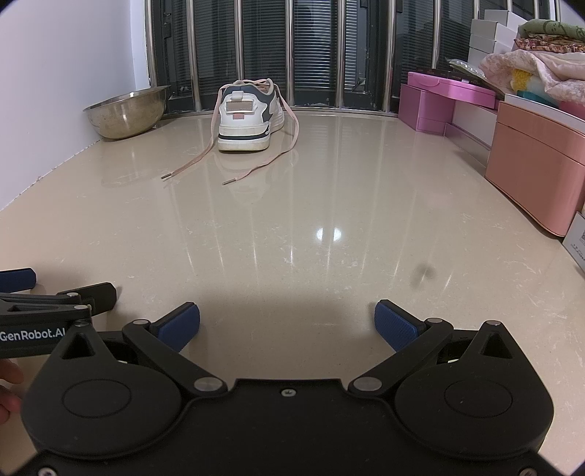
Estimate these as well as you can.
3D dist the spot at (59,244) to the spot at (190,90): 62.5 centimetres
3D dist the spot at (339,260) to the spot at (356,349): 7.5 centimetres
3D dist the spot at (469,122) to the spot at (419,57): 28.2 centimetres
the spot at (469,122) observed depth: 42.3 centimetres
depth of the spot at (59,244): 21.6 centimetres
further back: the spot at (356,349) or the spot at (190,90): the spot at (190,90)
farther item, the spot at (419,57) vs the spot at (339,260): the spot at (419,57)
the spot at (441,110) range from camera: 48.5 centimetres
